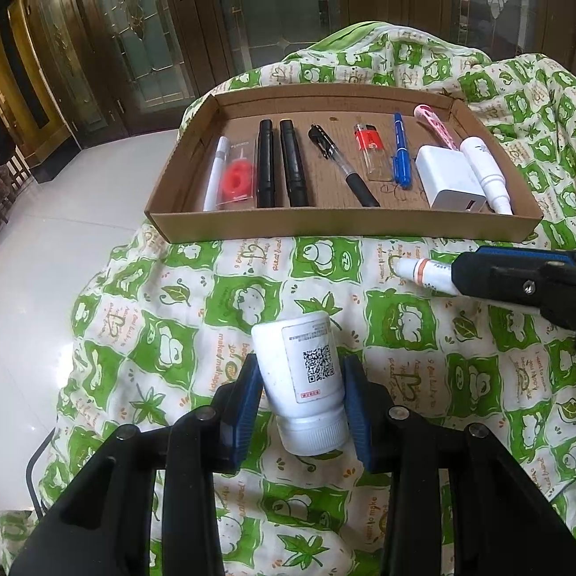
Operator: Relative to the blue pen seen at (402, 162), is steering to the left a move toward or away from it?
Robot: Away from
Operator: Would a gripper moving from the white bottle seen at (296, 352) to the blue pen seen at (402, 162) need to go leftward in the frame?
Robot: No
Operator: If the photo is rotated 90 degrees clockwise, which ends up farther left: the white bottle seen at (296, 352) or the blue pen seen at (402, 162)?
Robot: The white bottle
